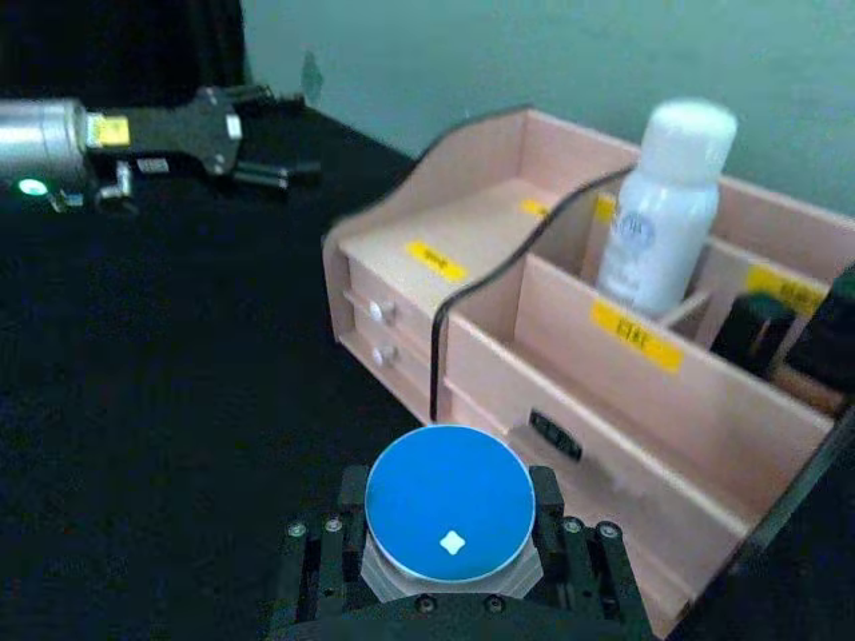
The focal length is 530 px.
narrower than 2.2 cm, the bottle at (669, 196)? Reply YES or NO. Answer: NO
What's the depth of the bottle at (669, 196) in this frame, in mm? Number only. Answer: 231
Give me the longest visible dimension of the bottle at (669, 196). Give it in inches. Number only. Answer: 3.8
